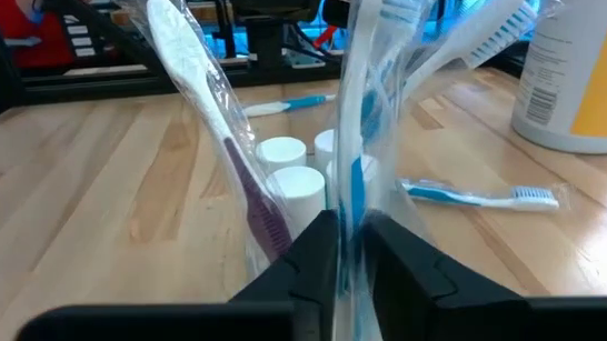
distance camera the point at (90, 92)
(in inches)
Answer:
20.5 inches
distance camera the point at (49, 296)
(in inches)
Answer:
8.7 inches
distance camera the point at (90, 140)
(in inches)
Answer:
16.1 inches
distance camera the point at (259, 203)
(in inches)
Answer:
4.7 inches
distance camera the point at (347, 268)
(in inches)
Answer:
3.9 inches
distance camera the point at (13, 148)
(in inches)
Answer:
15.8 inches
